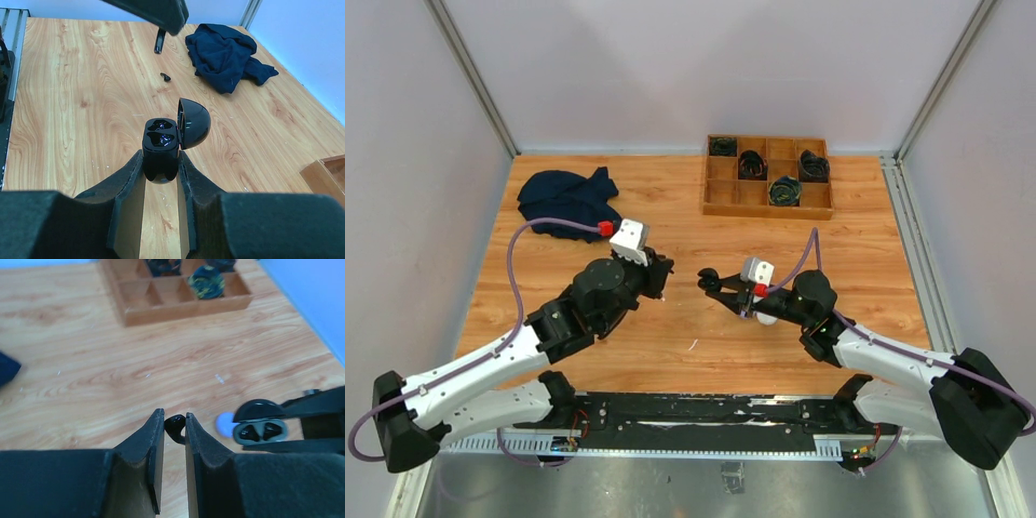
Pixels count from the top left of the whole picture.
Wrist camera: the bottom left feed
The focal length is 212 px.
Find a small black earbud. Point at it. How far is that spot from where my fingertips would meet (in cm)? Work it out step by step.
Where the fingertips would meet: at (174, 416), depth ≈ 14.9 cm
Small black earbud: at (176, 427), depth ≈ 14.6 cm
Forward = object depth − fingertip depth = 14.6 − 14.9 = -0.3 cm
Right of the fingertips ≈ 0.1 cm
Down from the fingertips ≈ 0.7 cm
Total distance = √(forward² + right² + down²) = √((-0.3)² + 0.1² + 0.7²) = 0.8 cm
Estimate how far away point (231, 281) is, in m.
0.589
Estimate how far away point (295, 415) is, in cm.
19.3
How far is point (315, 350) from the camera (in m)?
0.580
